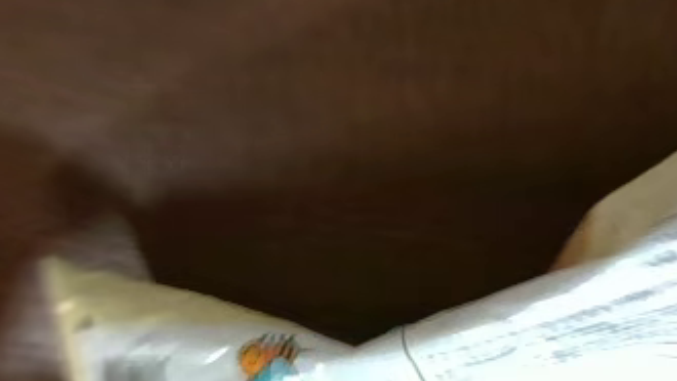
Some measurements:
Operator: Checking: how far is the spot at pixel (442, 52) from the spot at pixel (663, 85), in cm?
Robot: ~5.1 cm
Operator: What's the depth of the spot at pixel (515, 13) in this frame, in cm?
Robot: ~17.0 cm
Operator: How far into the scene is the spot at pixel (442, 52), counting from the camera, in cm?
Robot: ~17.5 cm
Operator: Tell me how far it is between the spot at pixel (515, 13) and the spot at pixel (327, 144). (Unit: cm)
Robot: ~5.8 cm
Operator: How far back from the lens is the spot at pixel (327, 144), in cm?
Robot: ~18.5 cm
